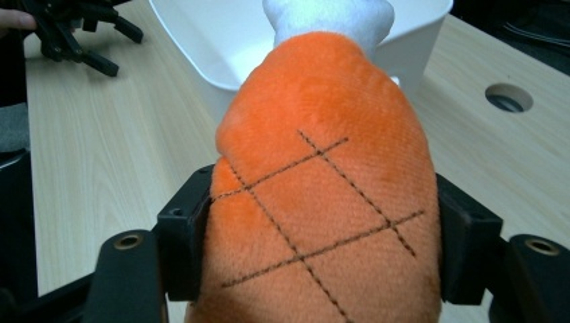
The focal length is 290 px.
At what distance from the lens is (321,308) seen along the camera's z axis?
61mm

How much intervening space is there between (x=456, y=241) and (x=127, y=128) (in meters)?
0.382

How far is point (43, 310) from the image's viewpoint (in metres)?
0.059

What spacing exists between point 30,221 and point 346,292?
1.595 ft

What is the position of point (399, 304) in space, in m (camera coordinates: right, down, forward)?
(0.024, 0.030, 0.061)

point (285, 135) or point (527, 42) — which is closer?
point (285, 135)

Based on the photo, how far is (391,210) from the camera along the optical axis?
2.63 inches

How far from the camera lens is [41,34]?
37.2 centimetres

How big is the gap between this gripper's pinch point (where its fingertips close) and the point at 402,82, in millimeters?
155

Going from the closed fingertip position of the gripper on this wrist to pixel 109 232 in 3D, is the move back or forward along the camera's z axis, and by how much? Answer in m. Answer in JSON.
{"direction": "forward", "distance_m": 0.172}

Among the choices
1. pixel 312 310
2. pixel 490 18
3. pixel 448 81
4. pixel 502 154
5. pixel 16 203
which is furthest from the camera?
pixel 490 18

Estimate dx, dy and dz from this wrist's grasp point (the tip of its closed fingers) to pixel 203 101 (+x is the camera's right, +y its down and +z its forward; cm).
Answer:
(-11.4, -8.4, 26.7)

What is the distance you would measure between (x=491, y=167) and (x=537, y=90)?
141mm

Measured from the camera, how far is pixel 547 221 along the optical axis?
25.8cm

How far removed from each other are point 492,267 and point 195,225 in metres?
0.070

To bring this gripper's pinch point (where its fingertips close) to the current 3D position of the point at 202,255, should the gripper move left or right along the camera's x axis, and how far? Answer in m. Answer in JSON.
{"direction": "left", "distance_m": 0.030}

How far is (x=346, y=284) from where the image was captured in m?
0.062

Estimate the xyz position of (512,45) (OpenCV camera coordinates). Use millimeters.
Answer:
(1077, -548, 1368)

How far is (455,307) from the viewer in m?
0.226

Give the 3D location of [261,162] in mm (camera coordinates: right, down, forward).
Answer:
(-6, 0, 73)

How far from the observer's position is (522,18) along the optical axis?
1.373 m

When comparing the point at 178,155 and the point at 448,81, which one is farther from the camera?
the point at 448,81

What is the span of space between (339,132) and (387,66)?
0.152m

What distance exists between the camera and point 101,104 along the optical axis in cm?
39.1

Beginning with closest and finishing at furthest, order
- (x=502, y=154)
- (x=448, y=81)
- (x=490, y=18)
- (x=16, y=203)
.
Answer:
(x=502, y=154)
(x=448, y=81)
(x=16, y=203)
(x=490, y=18)

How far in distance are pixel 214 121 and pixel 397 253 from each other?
320 millimetres
